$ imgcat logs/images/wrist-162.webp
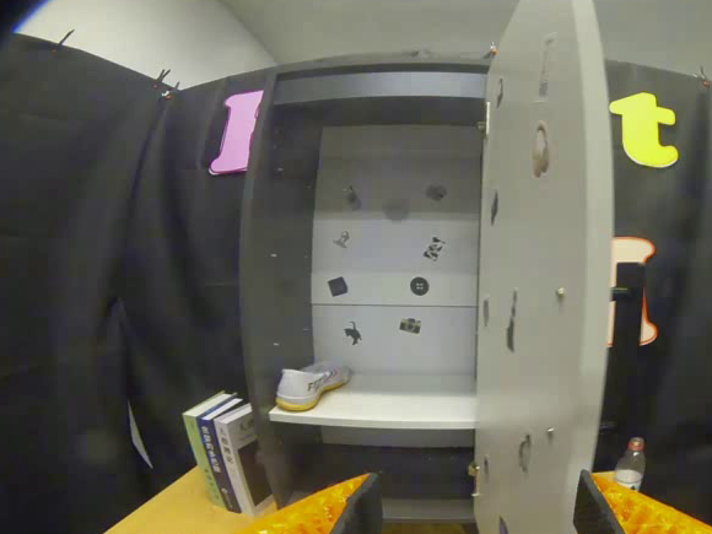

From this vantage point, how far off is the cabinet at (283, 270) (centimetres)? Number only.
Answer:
31.4
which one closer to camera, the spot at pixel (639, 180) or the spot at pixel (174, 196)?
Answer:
spot at pixel (639, 180)
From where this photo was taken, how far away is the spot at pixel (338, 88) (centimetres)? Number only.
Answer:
26.8
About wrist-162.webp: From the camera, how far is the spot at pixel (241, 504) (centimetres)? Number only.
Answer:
32.9
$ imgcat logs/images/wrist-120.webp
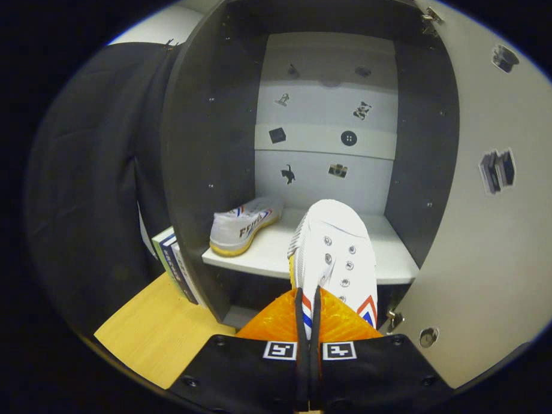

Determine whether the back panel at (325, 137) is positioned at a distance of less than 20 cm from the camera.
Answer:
No.
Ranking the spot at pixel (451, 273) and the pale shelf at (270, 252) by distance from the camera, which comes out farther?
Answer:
pale shelf at (270, 252)
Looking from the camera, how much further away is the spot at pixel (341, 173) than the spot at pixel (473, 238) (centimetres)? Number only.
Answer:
32.2
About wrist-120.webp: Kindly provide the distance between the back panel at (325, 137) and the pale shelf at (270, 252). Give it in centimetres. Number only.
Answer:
31.4
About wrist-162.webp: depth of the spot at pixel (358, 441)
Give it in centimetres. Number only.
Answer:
34.3
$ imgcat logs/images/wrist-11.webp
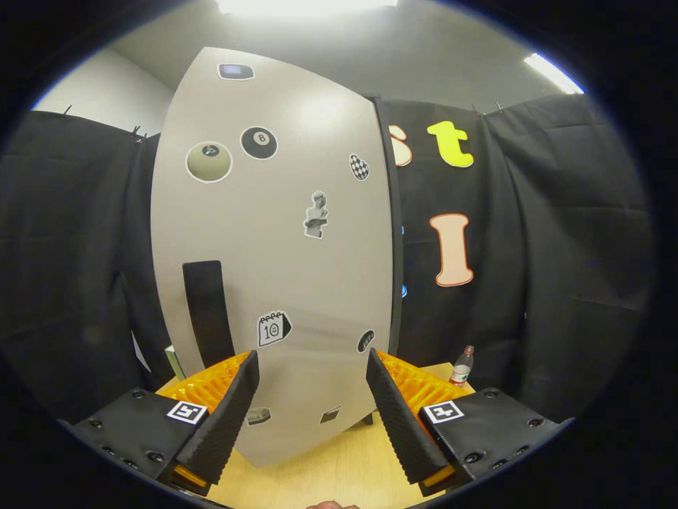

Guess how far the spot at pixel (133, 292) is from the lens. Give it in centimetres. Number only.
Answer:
63.6
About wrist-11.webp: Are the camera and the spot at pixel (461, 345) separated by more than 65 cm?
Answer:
Yes.
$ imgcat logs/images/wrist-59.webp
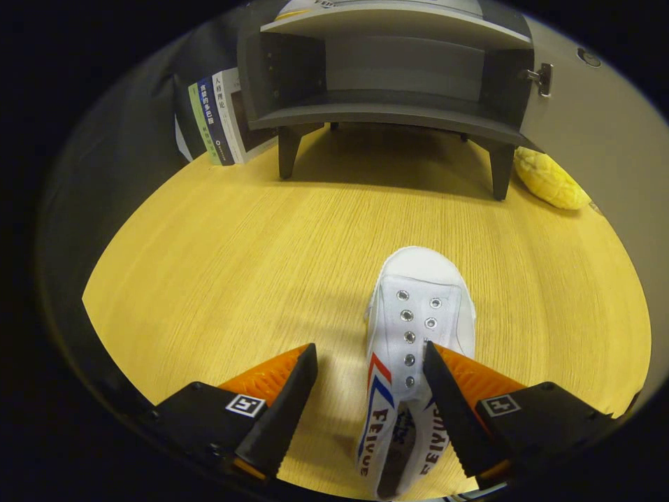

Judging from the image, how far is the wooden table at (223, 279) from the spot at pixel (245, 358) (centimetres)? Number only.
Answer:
10.3
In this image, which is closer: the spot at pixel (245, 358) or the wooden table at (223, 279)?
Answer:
spot at pixel (245, 358)
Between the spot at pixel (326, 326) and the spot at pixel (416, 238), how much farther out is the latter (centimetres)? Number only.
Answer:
5.9
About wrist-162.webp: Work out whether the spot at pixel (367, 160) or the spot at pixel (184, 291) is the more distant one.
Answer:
spot at pixel (184, 291)
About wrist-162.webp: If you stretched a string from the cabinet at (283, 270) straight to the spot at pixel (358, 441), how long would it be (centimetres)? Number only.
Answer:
18.9
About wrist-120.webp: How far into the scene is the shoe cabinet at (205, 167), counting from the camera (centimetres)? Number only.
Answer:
29.8
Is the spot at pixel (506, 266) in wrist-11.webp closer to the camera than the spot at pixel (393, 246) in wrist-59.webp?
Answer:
No.
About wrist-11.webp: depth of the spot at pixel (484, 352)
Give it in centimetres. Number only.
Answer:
82.2
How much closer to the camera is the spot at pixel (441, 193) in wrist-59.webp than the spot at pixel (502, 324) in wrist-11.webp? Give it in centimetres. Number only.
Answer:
51.4
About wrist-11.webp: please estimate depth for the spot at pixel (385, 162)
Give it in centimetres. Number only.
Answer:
38.0
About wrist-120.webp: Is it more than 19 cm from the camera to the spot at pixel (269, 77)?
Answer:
Yes.
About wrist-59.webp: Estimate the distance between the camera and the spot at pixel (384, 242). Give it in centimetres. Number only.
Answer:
24.9
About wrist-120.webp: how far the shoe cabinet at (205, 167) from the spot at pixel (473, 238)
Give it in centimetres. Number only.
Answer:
37.6
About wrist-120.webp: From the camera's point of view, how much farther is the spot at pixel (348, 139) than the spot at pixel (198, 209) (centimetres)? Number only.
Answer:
11.1
